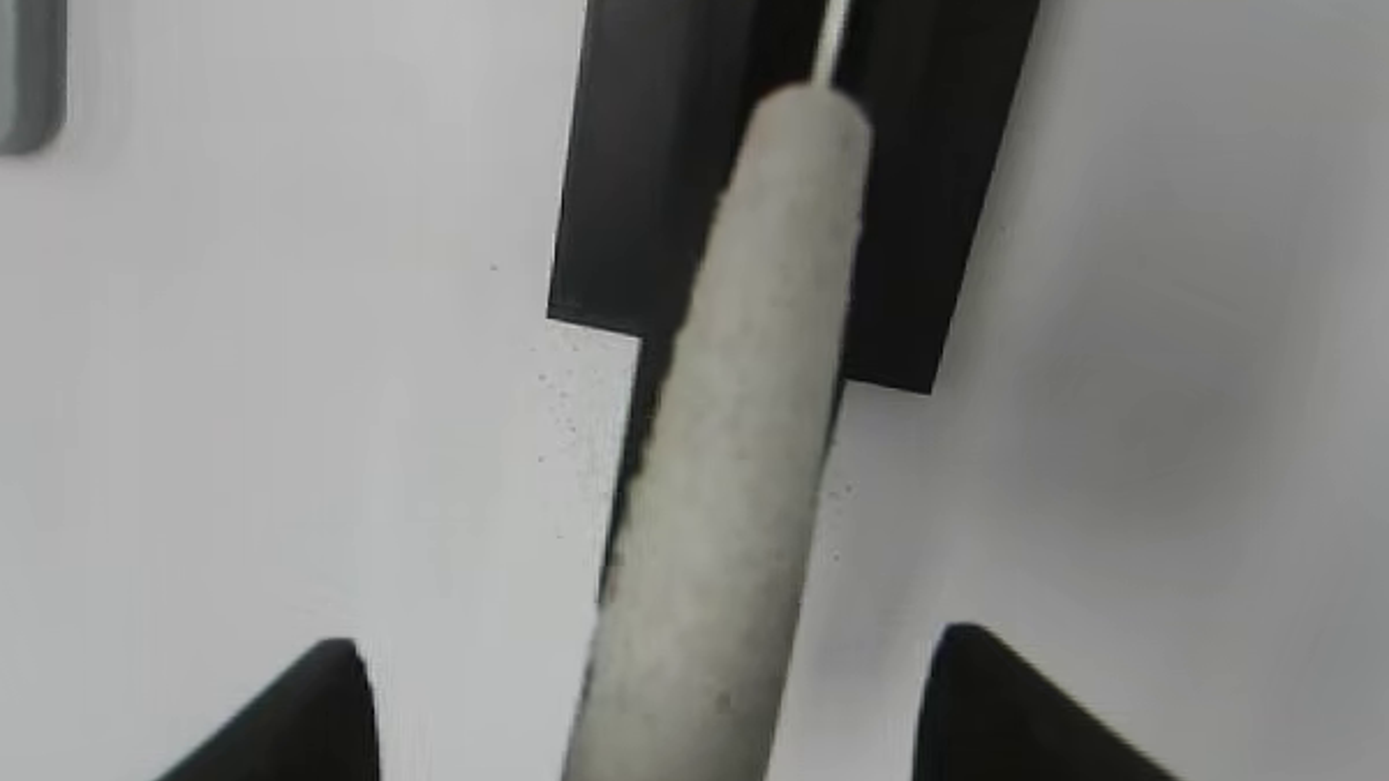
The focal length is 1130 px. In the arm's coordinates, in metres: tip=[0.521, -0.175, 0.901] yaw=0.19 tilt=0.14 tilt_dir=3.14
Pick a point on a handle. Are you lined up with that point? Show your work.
Handle: pixel (726, 507)
Where the gripper would land: (650, 724)
Error right in the image ≈ 0.008 m
Error up in the image ≈ 0.033 m
Image right, in the arm's axes = (cos(yaw), sin(yaw)) = (cos(0.19), sin(0.19)) = (0.982, 0.189)
Image up, in the arm's axes = (-sin(yaw), cos(yaw)) = (-0.189, 0.982)
Move = error right × image right + error up × image up = 0.008 × (0.982, 0.189) + 0.033 × (-0.189, 0.982) = (0.002, 0.034) m
Goal = tip + move = (0.521, -0.175) + (0.002, 0.034) = (0.523, -0.141) m
Distance to move = √(0.002² + 0.034²) = 0.034 m
Lined up (within 0.02 m)? 0.034 ≥ 0.02, so no
